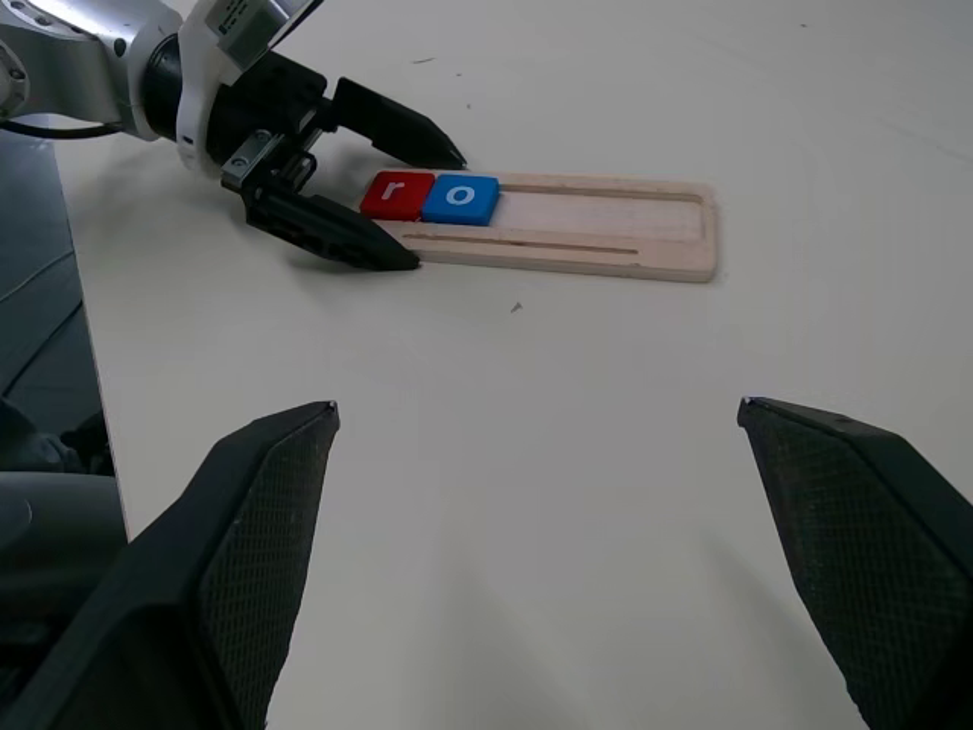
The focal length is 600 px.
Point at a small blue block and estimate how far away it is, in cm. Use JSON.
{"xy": [461, 198], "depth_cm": 28.2}
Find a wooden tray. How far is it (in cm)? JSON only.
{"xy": [575, 224], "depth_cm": 27.3}
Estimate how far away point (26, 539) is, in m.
0.414
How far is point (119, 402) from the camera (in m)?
0.241
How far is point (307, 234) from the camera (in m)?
0.258
